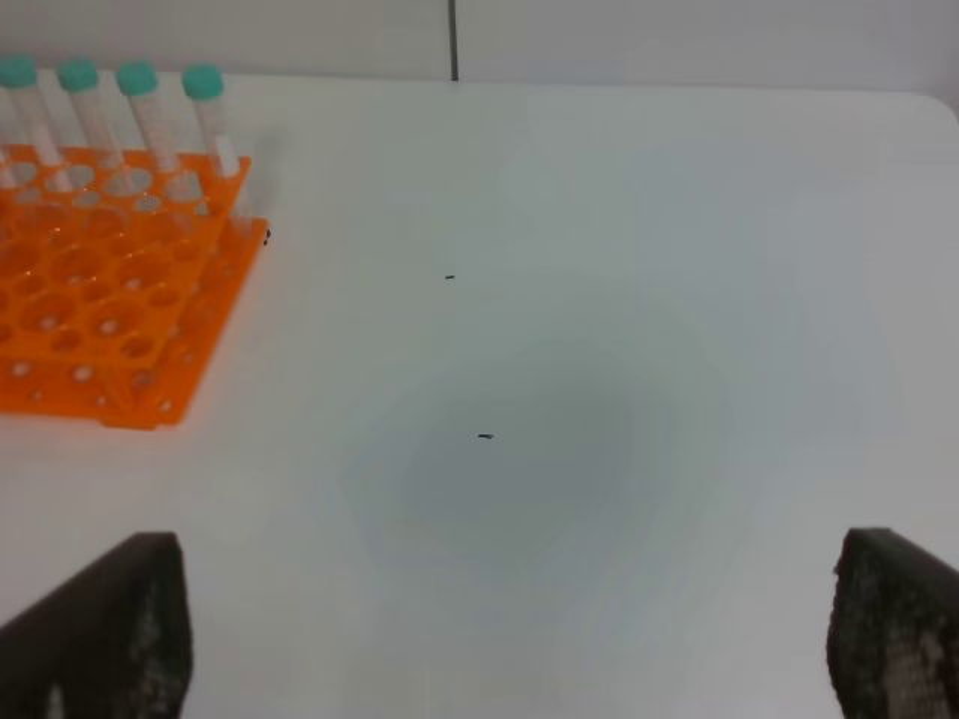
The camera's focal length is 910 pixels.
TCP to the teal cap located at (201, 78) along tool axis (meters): 0.40
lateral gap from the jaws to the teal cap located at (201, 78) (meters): 0.14 to the left
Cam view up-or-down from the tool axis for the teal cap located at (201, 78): up
